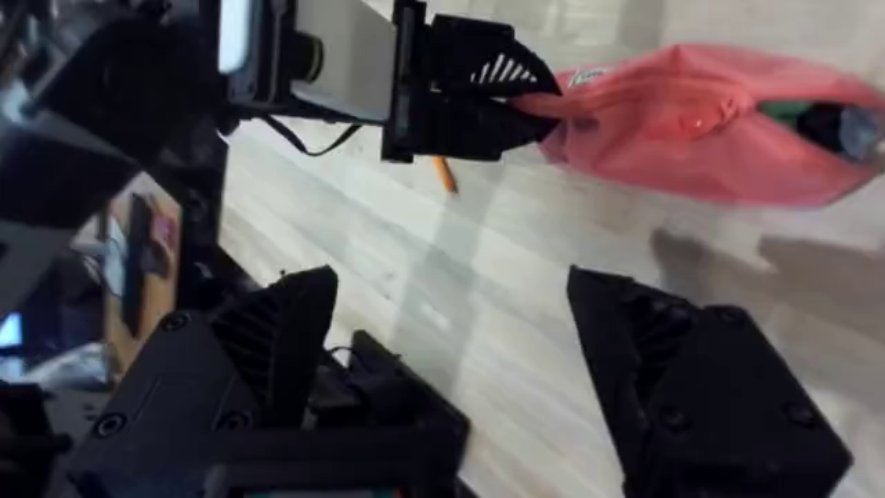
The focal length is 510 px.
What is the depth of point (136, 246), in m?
1.488
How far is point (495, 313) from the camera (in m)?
0.490
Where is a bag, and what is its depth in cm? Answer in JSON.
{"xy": [665, 129], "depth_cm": 30.5}
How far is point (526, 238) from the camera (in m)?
0.458
